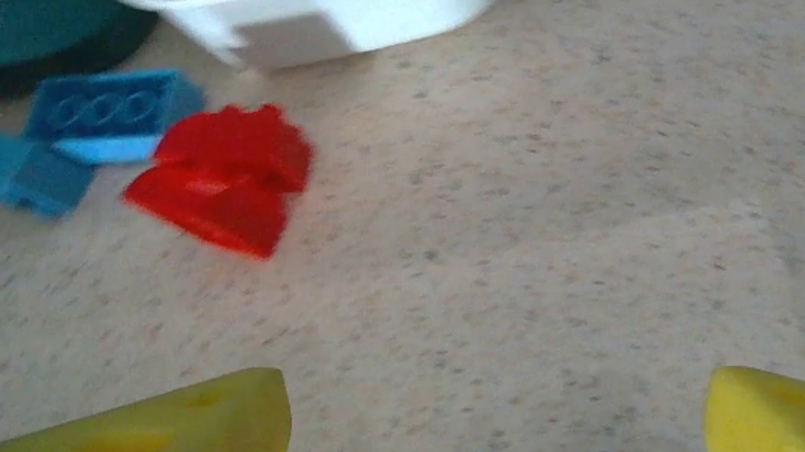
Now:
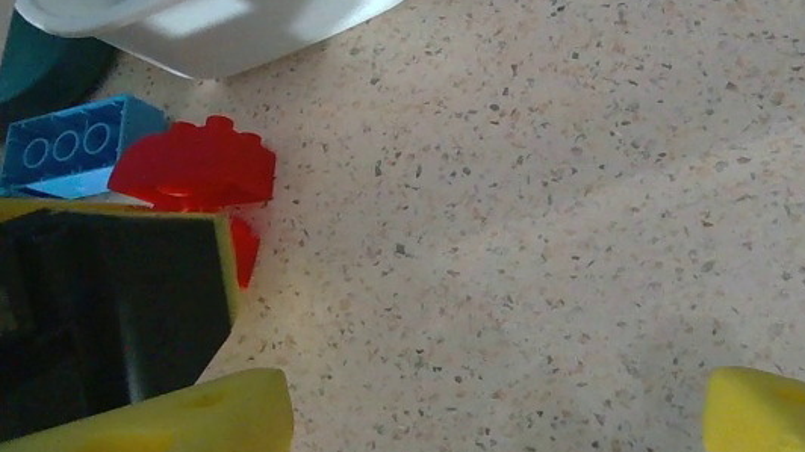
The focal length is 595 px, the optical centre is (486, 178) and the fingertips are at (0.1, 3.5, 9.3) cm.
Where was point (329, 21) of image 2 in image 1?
[385, 35]
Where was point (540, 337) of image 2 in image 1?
[557, 352]
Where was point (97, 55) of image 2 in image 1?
[140, 27]
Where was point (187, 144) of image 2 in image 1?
[237, 127]
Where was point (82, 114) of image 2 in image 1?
[122, 81]
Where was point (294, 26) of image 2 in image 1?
[352, 34]
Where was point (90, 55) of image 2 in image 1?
[134, 26]
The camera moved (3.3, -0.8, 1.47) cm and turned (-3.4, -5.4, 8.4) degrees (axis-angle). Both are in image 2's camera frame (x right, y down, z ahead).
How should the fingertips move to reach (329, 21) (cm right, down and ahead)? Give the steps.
Match in image 1: (385, 35)
Lens distortion: small
Without the rotation = (385, 35) rotated by (3.4, 5.4, -8.4) degrees = (418, 12)
Disparity in x = 418 - 329 = 89 px
Pixels from centre = 418 - 486 = -68 px
Depth = (focal length * move right - pixels from centre * move ahead) / disparity = (595 * 3.3 - (-68) * 1.47) / 89 = (1963.5 - (-99.96)) / 89 = 2063.46 / 89 = 23.2 cm
Right of the camera = (x - centre x) * depth / focal length = (329 - 486) * 23.2 / 595 = -6.1 cm
Down from the camera = (y - centre y) * depth / focal length = (21 - 178) * 23.2 / 595 = -6.1 cm
From the fingertips = (right, down, depth) - fingertips = (-6.1, -6.1, 23.2) - (0.1, 3.5, 9.3) = (-6.2, -9.6, 13.9) cm
Would closing now pinch that exact spot? no
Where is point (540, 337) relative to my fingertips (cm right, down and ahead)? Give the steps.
Match in image 1: (557, 352)
Lens distortion: small
Without the rotation = (557, 352) rotated by (3.4, 5.4, -8.4) degrees = (635, 301)
Disparity in x = 635 - 540 = 95 px
Pixels from centre = 635 - 486 = 149 px
Depth = (focal length * move right - pixels from centre * move ahead) / disparity = (595 * 3.3 - 149 * 1.47) / 95 = (1963.5 - 219.03) / 95 = 1744.47 / 95 = 18.4 cm
Right of the camera = (x - centre x) * depth / focal length = (540 - 486) * 18.4 / 595 = 1.7 cm
Down from the camera = (y - centre y) * depth / focal length = (337 - 178) * 18.4 / 595 = 4.9 cm
From the fingertips = (right, down, depth) - fingertips = (1.7, 4.9, 18.4) - (0.1, 3.5, 9.3) = (1.6, 1.4, 9.1) cm
Would closing now pinch that exact spot? no
